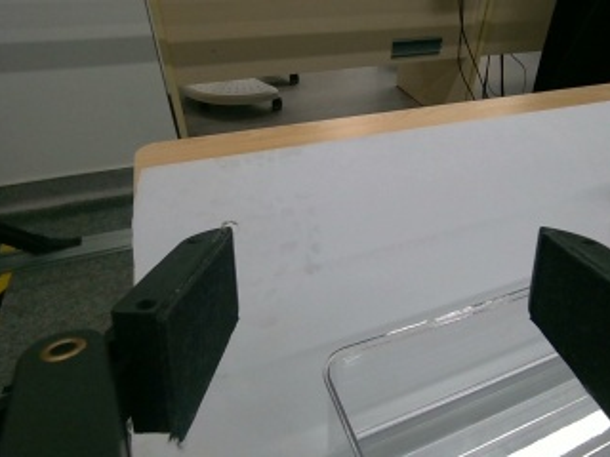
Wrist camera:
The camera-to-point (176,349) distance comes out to 7.1 cm.
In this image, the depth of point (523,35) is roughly 158.9 cm.
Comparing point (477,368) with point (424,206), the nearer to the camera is point (477,368).
